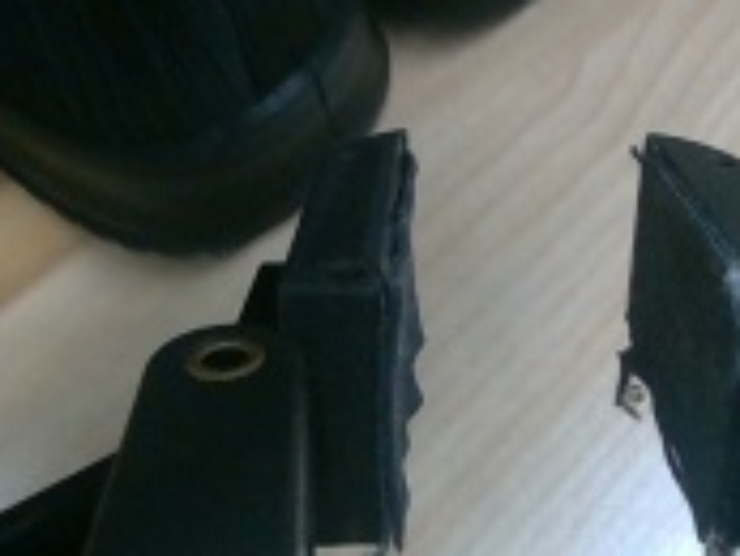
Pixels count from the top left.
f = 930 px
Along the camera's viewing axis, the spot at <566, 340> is 22.3cm out.
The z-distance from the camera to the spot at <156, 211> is 19.3cm.
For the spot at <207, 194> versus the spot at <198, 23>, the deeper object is the spot at <207, 194>.
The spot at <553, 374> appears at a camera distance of 22.0cm.
